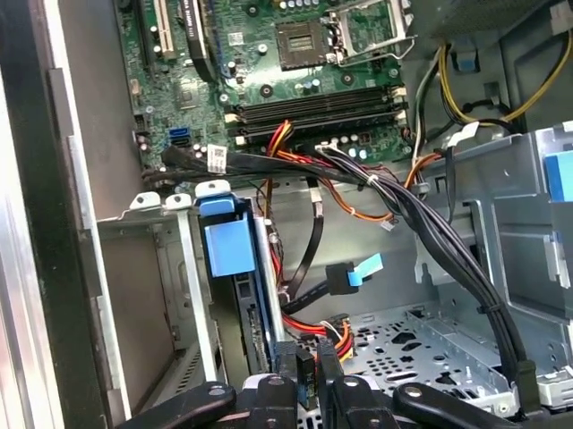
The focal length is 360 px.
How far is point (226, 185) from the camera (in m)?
0.177
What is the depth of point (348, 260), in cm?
34.1
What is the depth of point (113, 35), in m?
0.305
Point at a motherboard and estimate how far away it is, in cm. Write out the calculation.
Position in the image: (221, 69)
Opposite edges: (129, 84), (401, 79)
Span in the image = sqrt((401 - 129)^2 + (84 - 79)^2) = 272 px
Actual span: about 24.4 cm
Distance = focal length * actual span / span in the image = 360 * 24.4 / 272 = 32.3 cm
